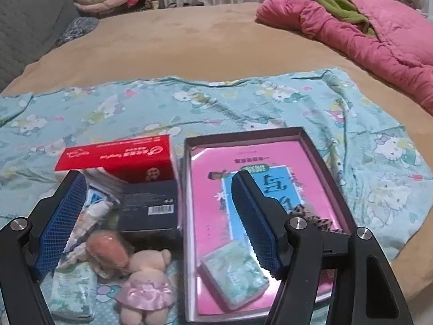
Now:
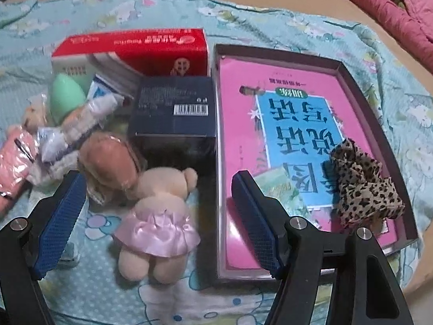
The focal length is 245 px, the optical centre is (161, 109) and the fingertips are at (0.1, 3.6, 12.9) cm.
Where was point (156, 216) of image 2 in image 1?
[142, 284]
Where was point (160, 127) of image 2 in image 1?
[139, 224]
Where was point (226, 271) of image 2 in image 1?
[198, 317]
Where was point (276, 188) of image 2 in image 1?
[229, 257]
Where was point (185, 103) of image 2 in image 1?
[156, 205]
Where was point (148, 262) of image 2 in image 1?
[141, 315]
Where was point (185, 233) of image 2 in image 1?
[164, 294]
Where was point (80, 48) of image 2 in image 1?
[75, 162]
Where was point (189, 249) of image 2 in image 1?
[168, 304]
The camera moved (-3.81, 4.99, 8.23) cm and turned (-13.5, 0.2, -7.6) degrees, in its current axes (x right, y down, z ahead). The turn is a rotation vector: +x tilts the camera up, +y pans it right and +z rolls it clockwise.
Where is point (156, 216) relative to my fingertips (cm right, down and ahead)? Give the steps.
In image 1: (142, 284)
Lens distortion: too large to triangulate
Depth by eye ≈ 17.0 cm
Right of the camera ≈ -0.4 cm
Down from the camera ≈ 7.9 cm
Offset = (right, down, depth) - fingertips = (-0.4, 7.9, 17.0) - (0.1, 3.6, 12.9) = (-0.5, 4.3, 4.1) cm
Would the fingertips close on that exact spot? no
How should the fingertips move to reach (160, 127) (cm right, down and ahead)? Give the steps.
In image 1: (139, 224)
Lens distortion: too large to triangulate
Depth by eye ≈ 20.2 cm
Right of the camera = (x - centre x) · depth / focal length = (160 - 161) · 20.2 / 245 = -0.1 cm
Down from the camera = (y - centre y) · depth / focal length = (127 - 109) · 20.2 / 245 = 1.5 cm
Offset = (right, down, depth) - fingertips = (-0.1, 1.5, 20.2) - (0.1, 3.6, 12.9) = (-0.2, -2.1, 7.3) cm
Would the fingertips close on that exact spot? no
